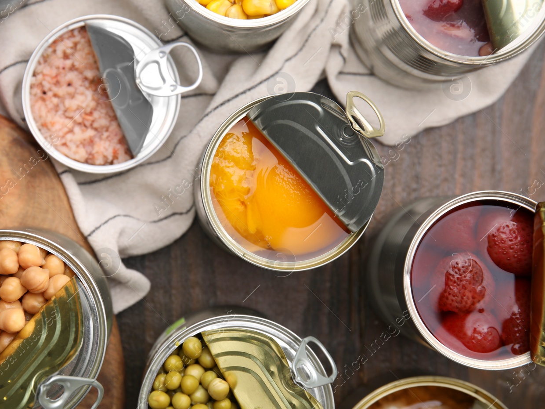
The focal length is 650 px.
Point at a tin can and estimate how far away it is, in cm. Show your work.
Location: (309, 152)
Opposite edges: (205, 231), (382, 131)
Size in pixels = sqrt((382 - 205)^2 + (231 - 131)^2) = 203 px
Physical size: about 9.6 cm
Depth = focal length * physical size / size in pixels = 650 * 9.6 / 203 = 30.7 cm
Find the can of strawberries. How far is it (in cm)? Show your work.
Location: (459, 275)
Opposite edges: (420, 200), (505, 368)
Size in pixels = sqrt((505 - 420)^2 + (368 - 200)^2) = 188 px
Physical size: about 9.3 cm
Depth = focal length * physical size / size in pixels = 650 * 9.3 / 188 = 32.2 cm
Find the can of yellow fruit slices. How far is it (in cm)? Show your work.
Location: (290, 180)
Opposite edges: (208, 233), (383, 121)
Size in pixels = sqrt((383 - 208)^2 + (233 - 121)^2) = 208 px
Physical size: about 9.8 cm
Depth = focal length * physical size / size in pixels = 650 * 9.8 / 208 = 30.6 cm
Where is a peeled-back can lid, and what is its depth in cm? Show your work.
Location: (327, 149)
Opposite edges: (278, 95), (376, 204)
Size in pixels = sqrt((376 - 278)^2 + (204 - 95)^2) = 147 px
Physical size: about 6.8 cm
Depth = focal length * physical size / size in pixels = 650 * 6.8 / 147 = 30.1 cm
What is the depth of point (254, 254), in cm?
31.0
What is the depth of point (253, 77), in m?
0.363
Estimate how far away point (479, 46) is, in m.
0.328
